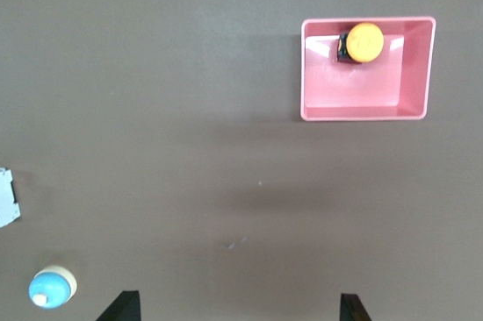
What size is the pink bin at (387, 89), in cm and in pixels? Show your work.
True span ≈ 15.3 cm
Edge pixels: (301, 68), (429, 68)
Span in pixels = 429 − 301 = 128 px
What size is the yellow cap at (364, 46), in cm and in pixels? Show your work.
True span ≈ 3.9 cm
Edge pixels: (364, 23), (364, 61)
Span in pixels = 61 − 23 = 38 px
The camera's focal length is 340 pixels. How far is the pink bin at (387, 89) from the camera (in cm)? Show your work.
Depth = focal length × true span ÷ span in pixels = 340 × 15.3 ÷ 128 = 40.6 cm
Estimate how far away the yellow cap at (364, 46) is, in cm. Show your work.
Depth = focal length × true span ÷ span in pixels = 340 × 3.9 ÷ 38 = 34.9 cm
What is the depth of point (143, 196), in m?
0.500
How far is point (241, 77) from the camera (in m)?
0.451
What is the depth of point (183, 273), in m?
0.535
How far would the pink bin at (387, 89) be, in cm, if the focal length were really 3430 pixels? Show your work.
Depth = focal length × true span ÷ span in pixels = 3430 × 15.3 ÷ 128 = 410.0 cm
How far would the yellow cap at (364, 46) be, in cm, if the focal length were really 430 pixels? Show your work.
Depth = focal length × true span ÷ span in pixels = 430 × 3.9 ÷ 38 = 44.1 cm
